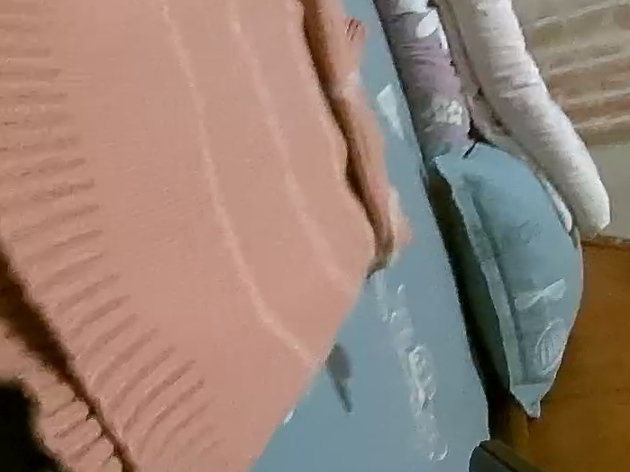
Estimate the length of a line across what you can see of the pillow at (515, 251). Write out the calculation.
Real size ≈ 40.0 cm
Edge pixels: (483, 144), (554, 378)
Apparent size = √((554 − 483)² + (378 − 144)²) = 245 px
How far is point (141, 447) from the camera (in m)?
0.170
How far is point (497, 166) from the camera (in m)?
1.016
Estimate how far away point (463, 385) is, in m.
0.853
